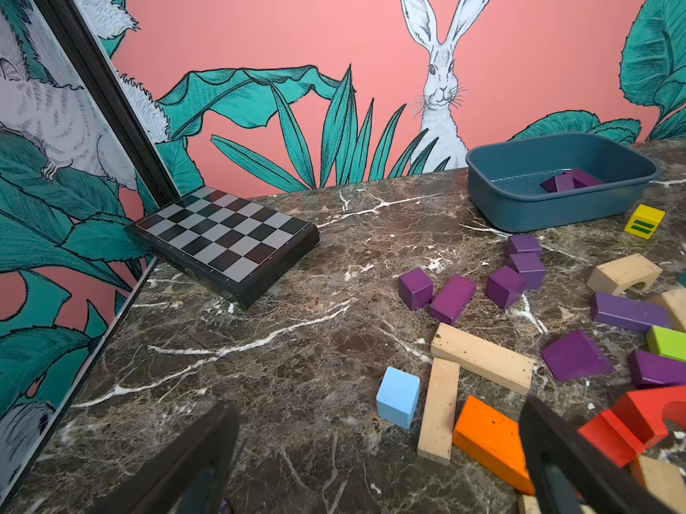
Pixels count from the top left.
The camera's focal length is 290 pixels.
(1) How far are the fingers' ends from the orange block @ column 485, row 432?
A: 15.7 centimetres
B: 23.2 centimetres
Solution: A: 15.7 centimetres
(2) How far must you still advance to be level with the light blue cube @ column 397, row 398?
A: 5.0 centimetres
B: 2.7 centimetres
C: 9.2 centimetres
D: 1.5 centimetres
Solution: C: 9.2 centimetres
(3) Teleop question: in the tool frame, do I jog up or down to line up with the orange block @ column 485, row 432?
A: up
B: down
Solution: B: down
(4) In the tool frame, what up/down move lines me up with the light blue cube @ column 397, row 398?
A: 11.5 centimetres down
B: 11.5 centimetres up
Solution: A: 11.5 centimetres down
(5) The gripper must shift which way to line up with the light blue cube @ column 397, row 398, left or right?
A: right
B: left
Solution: A: right
